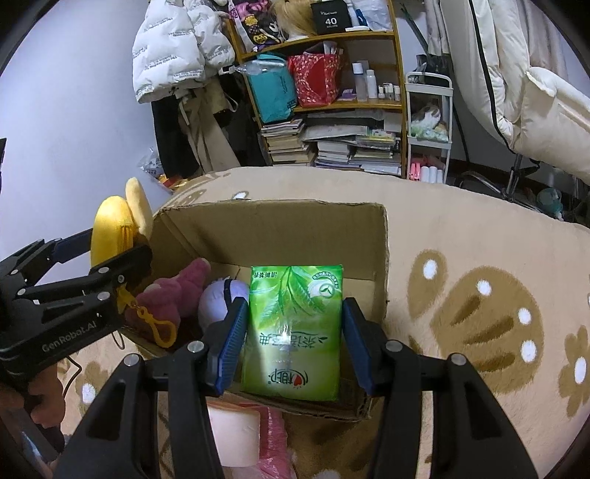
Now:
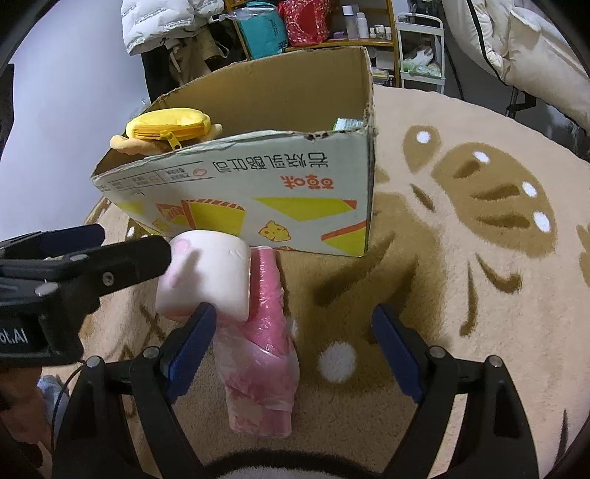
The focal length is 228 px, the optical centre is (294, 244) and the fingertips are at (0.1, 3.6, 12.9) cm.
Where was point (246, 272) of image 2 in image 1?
[257, 436]
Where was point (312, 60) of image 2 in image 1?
[326, 213]
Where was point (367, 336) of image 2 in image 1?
[351, 466]
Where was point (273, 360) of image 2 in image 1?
out of view
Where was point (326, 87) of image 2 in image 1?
[338, 239]
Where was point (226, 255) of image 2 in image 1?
[241, 432]
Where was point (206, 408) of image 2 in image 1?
out of view
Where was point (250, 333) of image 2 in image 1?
[260, 466]
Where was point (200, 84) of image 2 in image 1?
[203, 211]
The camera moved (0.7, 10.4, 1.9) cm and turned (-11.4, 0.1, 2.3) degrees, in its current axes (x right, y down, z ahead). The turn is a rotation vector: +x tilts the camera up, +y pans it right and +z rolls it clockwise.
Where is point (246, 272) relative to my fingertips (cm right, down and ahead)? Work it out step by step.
In image 1: (257, 436)
Lens distortion: too large to triangulate
Depth ≈ 13.7 cm
Right of the camera = (x - centre x) · depth / focal length = (246 - 294) · 13.7 / 228 = -2.9 cm
Down from the camera = (y - centre y) · depth / focal length = (272 - 244) · 13.7 / 228 = 1.7 cm
From the fingertips = (right, down, depth) - fingertips = (-2.9, 1.7, 13.7) - (0.1, 3.6, 12.9) = (-3.0, -1.9, 0.8) cm
Would closing now pinch that exact spot? maybe
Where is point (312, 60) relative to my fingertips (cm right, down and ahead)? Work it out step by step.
In image 1: (326, 213)
Lens distortion: too large to triangulate
Depth ≈ 15.5 cm
Right of the camera ≈ 1.7 cm
Down from the camera ≈ -16.5 cm
From the fingertips = (right, down, depth) - fingertips = (1.7, -16.5, 15.5) - (0.1, 3.6, 12.9) = (1.6, -20.1, 2.6) cm
Would closing now pinch that exact spot? no
